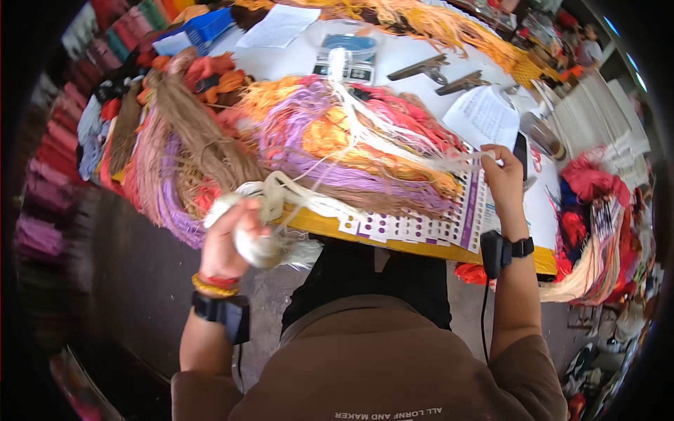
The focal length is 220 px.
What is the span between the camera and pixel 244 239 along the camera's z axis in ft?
0.83

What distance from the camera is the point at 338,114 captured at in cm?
37.5

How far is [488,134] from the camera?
0.45m

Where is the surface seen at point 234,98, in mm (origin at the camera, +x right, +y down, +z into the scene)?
(-245, -268, 409)

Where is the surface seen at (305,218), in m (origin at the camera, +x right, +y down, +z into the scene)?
(-0.061, 0.010, 0.378)

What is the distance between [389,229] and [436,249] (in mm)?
100

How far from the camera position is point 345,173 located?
0.38 metres

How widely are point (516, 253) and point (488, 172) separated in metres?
0.13

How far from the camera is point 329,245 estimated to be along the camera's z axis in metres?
0.59

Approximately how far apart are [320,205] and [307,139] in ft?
0.41

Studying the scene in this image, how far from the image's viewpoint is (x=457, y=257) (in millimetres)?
375

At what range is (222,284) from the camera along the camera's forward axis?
240mm

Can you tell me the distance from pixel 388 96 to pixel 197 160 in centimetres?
41.5

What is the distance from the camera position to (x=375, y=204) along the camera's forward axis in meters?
0.38

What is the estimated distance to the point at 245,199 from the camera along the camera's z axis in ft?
0.81

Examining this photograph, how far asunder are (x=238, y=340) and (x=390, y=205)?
327 millimetres

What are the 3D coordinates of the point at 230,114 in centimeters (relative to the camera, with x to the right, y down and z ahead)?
(-24.8, -22.4, 40.6)

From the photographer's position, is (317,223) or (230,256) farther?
(317,223)

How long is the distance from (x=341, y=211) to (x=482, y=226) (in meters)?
0.30

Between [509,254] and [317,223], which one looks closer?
[509,254]
